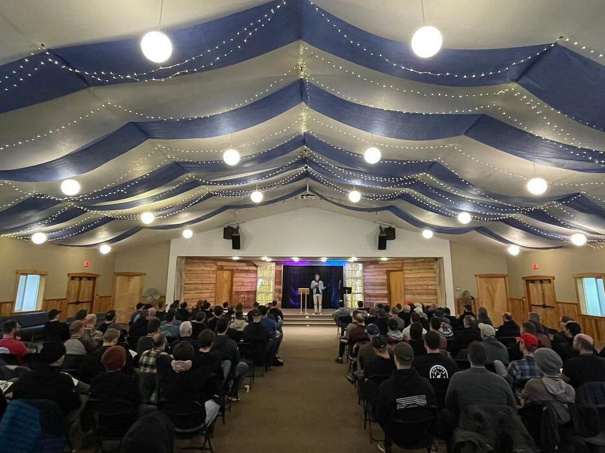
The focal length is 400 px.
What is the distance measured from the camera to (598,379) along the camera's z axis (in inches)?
152

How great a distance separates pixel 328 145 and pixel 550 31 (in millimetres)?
4583

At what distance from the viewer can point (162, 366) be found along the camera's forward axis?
415 centimetres

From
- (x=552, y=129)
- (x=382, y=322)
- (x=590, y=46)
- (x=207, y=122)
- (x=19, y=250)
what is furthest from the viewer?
(x=19, y=250)

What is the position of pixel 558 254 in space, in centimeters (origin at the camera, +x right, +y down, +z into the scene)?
(741, 76, 1169)

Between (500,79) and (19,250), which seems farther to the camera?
(19,250)

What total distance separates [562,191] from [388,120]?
11.5 feet

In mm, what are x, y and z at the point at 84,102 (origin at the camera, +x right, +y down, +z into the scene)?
(-2599, -1504, 4654)

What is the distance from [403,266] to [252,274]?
675 centimetres

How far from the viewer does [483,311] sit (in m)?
8.04

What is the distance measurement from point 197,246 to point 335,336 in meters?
5.93

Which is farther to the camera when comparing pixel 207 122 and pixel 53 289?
pixel 53 289

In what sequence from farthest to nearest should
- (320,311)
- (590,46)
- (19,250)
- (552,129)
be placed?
(320,311), (19,250), (552,129), (590,46)

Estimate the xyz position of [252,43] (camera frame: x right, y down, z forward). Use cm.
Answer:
(-50, -187, 393)

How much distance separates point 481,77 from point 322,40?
1633 mm

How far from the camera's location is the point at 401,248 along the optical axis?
572 inches

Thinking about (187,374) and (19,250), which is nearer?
(187,374)

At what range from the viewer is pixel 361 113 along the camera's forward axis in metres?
5.42

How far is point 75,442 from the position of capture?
4.50 metres

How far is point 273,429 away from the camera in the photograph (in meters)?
4.91

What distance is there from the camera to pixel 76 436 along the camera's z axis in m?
4.55

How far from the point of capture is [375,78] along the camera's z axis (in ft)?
15.2

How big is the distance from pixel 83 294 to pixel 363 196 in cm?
995
